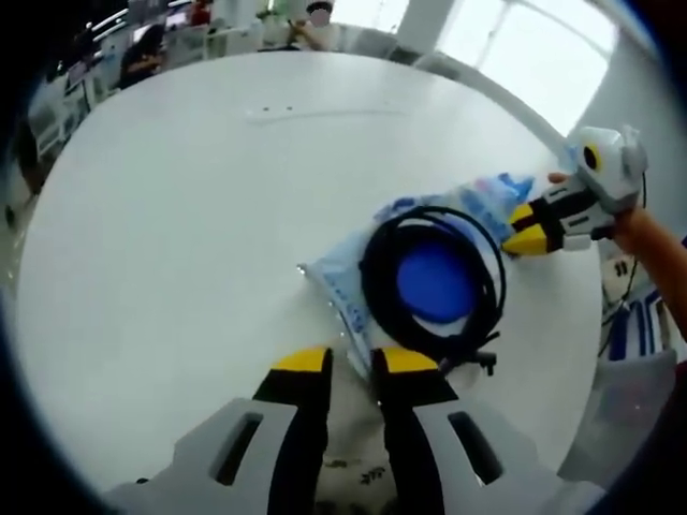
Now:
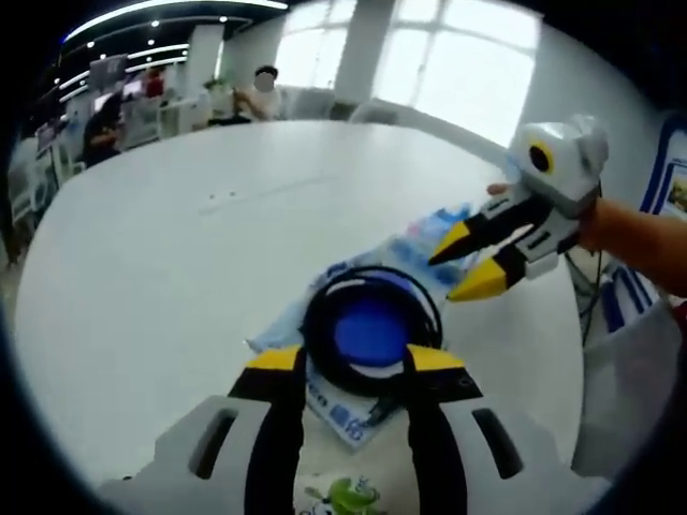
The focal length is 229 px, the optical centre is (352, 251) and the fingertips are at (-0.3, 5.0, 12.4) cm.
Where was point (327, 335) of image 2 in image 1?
[390, 278]
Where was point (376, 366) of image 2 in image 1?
[435, 321]
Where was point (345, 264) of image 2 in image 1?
[412, 201]
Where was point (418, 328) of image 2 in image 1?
[479, 289]
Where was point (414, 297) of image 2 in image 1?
[479, 253]
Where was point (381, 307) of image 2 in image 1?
[451, 255]
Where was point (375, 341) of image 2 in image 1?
[439, 293]
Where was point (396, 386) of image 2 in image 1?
[454, 349]
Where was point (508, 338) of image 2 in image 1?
[541, 315]
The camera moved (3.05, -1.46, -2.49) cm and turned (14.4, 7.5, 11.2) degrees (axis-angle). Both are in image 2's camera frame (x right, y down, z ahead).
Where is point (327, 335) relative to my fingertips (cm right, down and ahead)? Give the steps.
Match in image 1: (390, 278)
Lens distortion: small
Corrected for the turn = (390, 278) rotated by (-14.4, -7.5, -11.2) degrees = (372, 333)
Parallax in x = 372 - 327 = 45 px
Pixels from centre = 372 - 352 = 20 px
Depth = (focal length * move right - pixels from centre * move ahead) / parallax = (229 * 3.05 - 20 * (-2.49)) / 45 = (698.45 - (-49.8)) / 45 = 748.25 / 45 = 16.6 cm
Right of the camera: about -2.0 cm
Down from the camera: about 6.4 cm
From the fingertips = (right, down, depth) - fingertips = (-2.0, 6.4, 16.6) - (-0.3, 5.0, 12.4) = (-1.7, 1.4, 4.2) cm
Would the fingertips close on that exact spot? no
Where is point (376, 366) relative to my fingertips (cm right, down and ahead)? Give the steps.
Match in image 1: (435, 321)
Lens distortion: too large to triangulate
Depth: about 15.6 cm
Right of the camera: about 1.8 cm
Down from the camera: about 8.6 cm
From the fingertips = (right, down, depth) - fingertips = (1.8, 8.6, 15.6) - (-0.3, 5.0, 12.4) = (2.1, 3.6, 3.2) cm
Would the fingertips close on that exact spot? no
